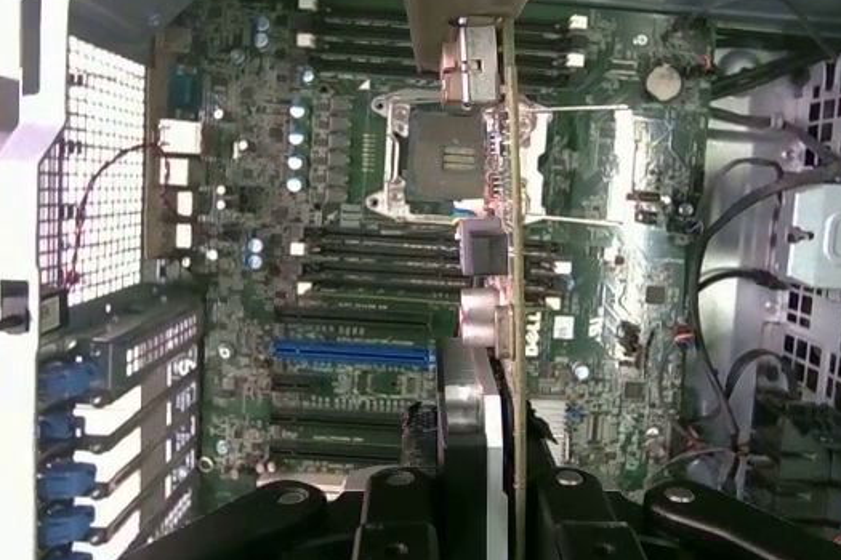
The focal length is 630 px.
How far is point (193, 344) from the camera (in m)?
0.35
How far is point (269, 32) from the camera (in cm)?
35.3
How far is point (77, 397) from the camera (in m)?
0.26
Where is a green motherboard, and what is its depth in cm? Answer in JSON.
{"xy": [329, 264], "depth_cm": 36.0}
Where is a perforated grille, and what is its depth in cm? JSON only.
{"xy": [104, 125], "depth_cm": 28.2}
